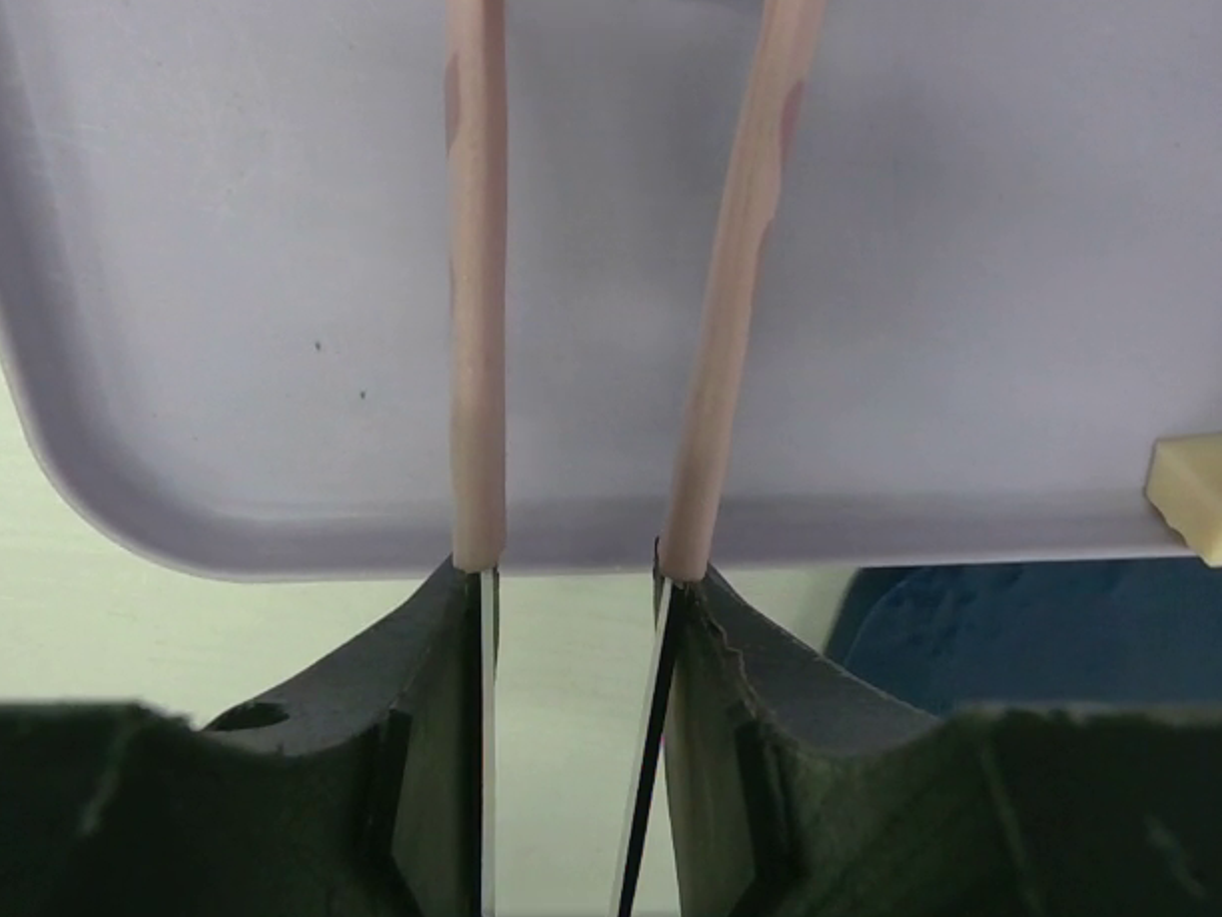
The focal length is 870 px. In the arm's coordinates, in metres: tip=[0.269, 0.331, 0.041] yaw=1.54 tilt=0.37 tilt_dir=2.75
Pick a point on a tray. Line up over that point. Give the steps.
Tray: pixel (1103, 144)
Going straight down, the gripper lands at: (556, 460)
Offset right in the picture ≈ 0.097 m
Offset up in the picture ≈ 0.060 m
Picture right, in the arm's axes = (cos(yaw), sin(yaw)) = (cos(1.54), sin(1.54)) = (0.031, 1.000)
Picture up, in the arm's axes = (-sin(yaw), cos(yaw)) = (-1.000, 0.031)
Move = offset right · picture right + offset up · picture up = 0.097 · (0.031, 1.000) + 0.060 · (-1.000, 0.031) = (-0.057, 0.099) m
Target = tip + move = (0.269, 0.331) + (-0.057, 0.099) = (0.212, 0.430) m
Length of the move = √((-0.057)² + 0.099²) = 0.114 m
Lined up already (within 0.02 m)? 0.114 ≥ 0.02, so no
